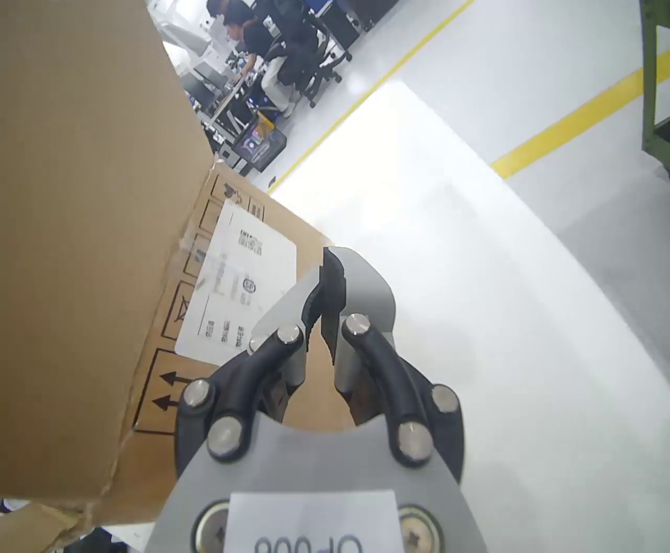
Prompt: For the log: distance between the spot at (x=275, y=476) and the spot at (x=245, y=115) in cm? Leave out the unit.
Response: 306.9

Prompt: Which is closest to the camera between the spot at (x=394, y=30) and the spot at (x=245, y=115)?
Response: spot at (x=394, y=30)

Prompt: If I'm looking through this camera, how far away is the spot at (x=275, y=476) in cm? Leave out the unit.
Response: 5.7

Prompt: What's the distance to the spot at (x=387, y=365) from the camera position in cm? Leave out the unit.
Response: 7.6

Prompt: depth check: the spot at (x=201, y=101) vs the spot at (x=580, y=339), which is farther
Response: spot at (x=201, y=101)

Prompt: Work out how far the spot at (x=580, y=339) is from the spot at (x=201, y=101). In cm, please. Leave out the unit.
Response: 324.9

